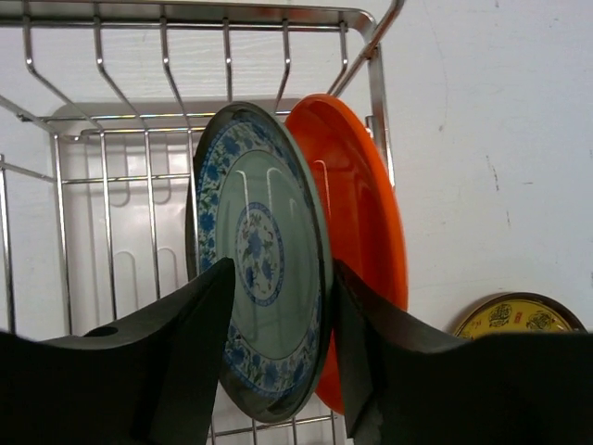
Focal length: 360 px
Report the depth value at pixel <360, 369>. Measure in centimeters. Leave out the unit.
7.7
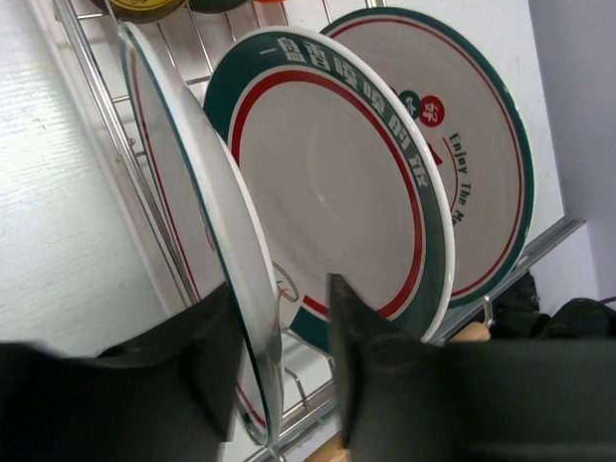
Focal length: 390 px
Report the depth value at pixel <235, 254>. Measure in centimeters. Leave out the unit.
10.5
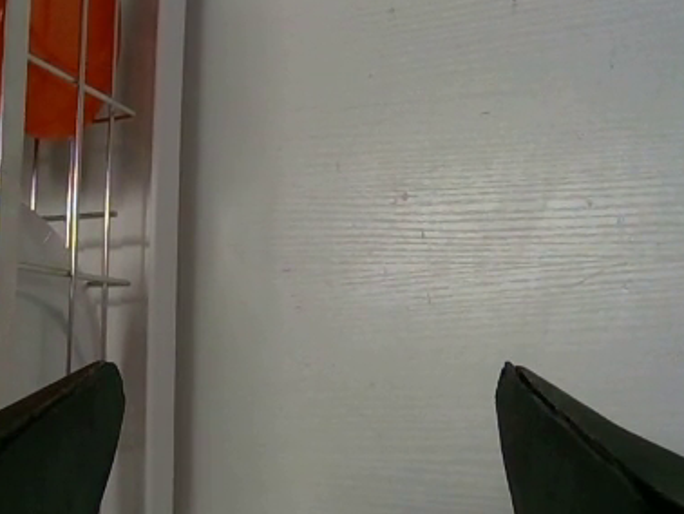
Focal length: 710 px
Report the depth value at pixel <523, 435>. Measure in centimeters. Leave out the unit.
13.0
